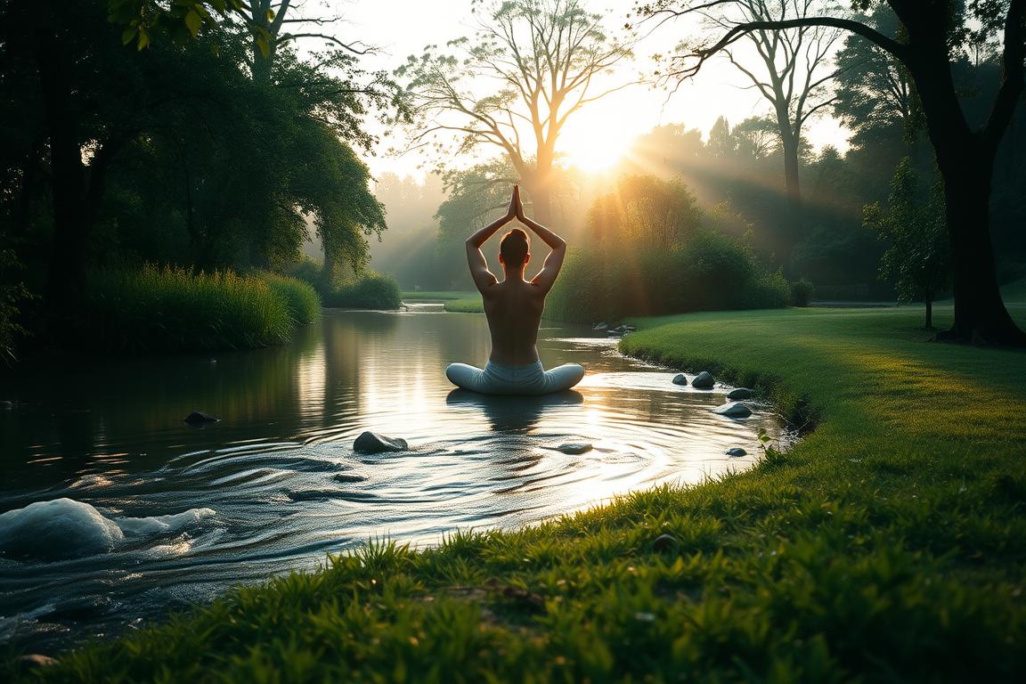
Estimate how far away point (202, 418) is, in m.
8.523
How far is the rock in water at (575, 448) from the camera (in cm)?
683.6
